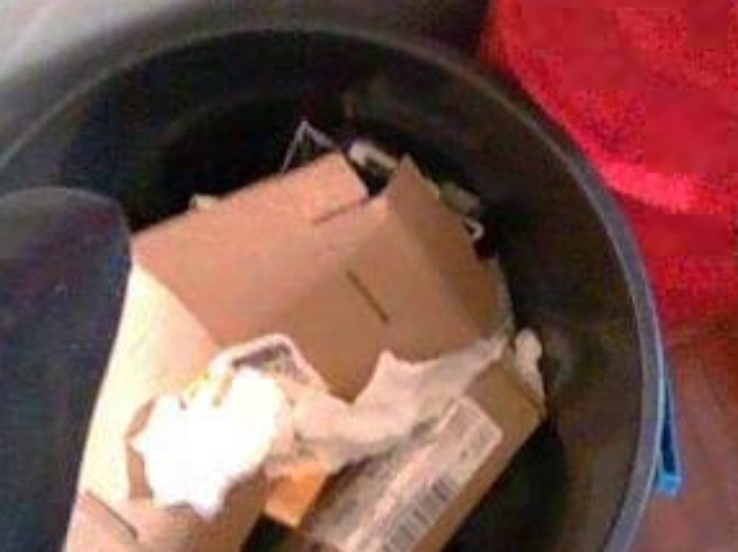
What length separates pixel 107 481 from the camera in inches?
19.60

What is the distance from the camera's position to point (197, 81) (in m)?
0.45

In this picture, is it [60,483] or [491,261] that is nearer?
[60,483]

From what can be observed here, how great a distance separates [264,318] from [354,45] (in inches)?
6.02

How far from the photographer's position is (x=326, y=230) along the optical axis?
1.620 ft

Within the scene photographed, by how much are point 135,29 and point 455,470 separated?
0.856 feet

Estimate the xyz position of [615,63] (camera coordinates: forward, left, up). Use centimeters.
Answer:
(35.1, -8.5, 7.3)

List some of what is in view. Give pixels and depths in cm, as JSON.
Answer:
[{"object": "crumpled white wad", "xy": [205, 434], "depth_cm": 52.6}, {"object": "black bin", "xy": [589, 370], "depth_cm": 47.3}]

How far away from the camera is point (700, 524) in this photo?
0.67 m

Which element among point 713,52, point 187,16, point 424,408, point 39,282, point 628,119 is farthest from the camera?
point 424,408

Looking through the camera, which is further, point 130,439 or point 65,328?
point 130,439

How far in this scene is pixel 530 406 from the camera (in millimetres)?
533

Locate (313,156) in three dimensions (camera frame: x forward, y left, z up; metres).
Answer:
(0.521, 0.028, 0.060)

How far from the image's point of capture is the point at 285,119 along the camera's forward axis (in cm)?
49.6

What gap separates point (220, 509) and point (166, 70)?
22.7 cm

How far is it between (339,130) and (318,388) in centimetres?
13.0

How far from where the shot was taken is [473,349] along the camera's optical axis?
524mm

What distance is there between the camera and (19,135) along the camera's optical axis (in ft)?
1.37
